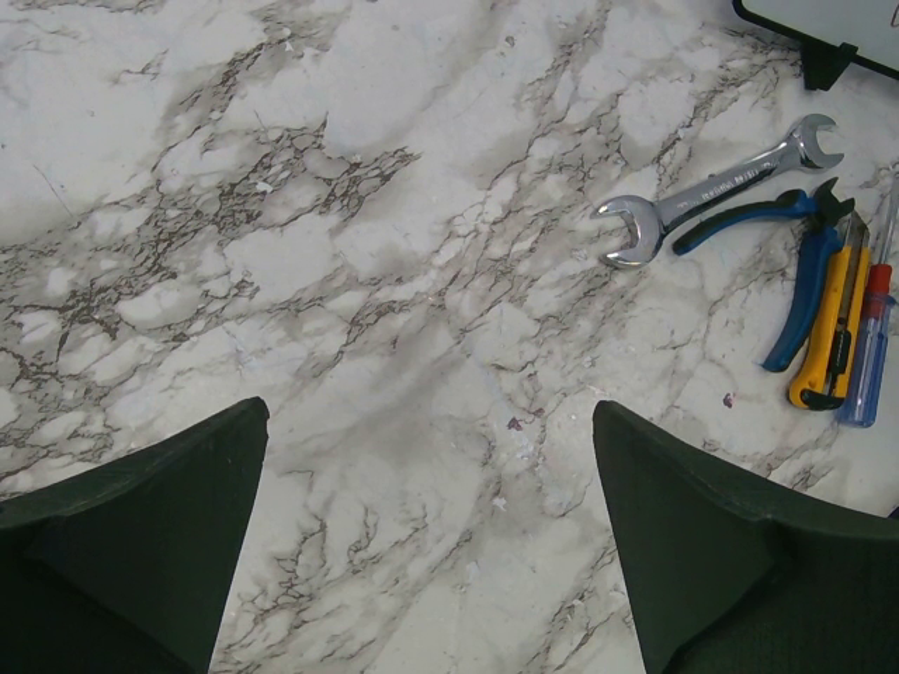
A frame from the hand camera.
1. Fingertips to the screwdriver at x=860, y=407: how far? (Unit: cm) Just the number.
36.5
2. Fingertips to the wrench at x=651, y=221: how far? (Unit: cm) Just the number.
26.5
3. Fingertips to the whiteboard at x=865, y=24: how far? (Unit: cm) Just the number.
44.3
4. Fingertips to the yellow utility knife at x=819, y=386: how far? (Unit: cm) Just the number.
33.3
